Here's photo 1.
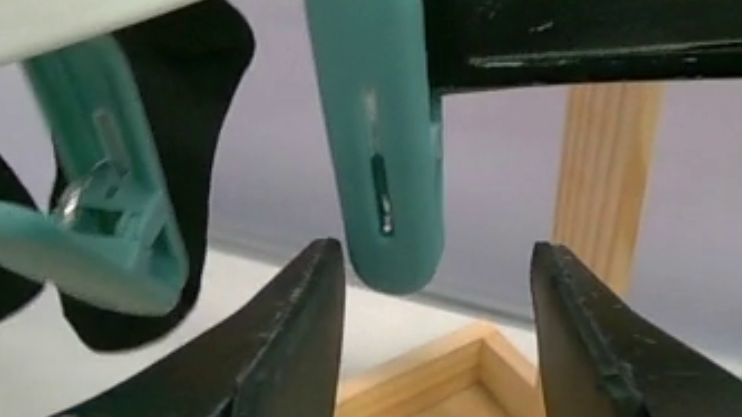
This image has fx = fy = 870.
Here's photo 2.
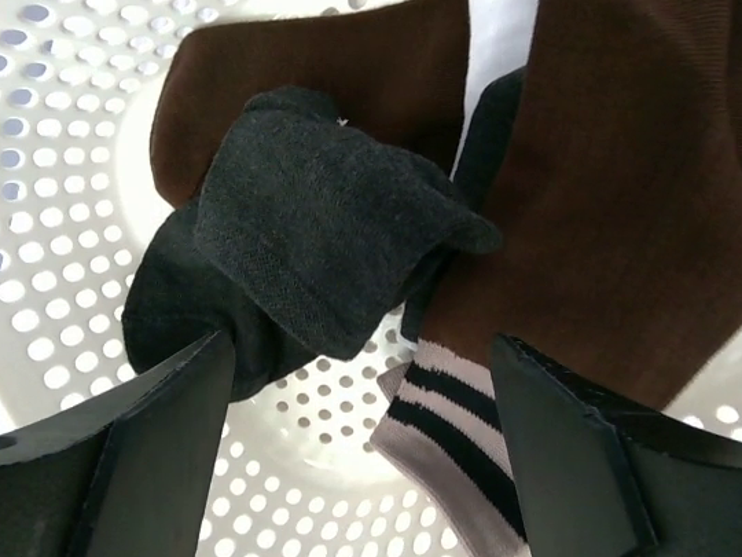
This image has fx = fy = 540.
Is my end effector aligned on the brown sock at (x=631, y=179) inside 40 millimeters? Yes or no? No
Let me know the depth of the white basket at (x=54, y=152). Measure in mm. 201 millimeters
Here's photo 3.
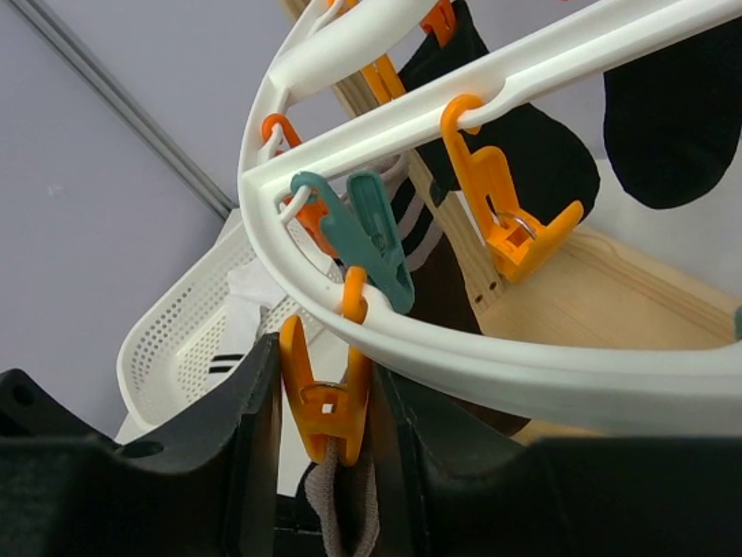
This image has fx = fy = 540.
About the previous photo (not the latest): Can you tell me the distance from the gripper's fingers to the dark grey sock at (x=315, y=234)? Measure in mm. 37 millimeters
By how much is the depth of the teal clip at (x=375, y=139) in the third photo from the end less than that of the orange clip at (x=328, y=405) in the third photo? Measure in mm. 25 millimeters
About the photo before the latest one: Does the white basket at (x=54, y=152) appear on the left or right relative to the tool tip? Left
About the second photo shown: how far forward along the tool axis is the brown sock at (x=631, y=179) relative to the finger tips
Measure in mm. 28 millimeters
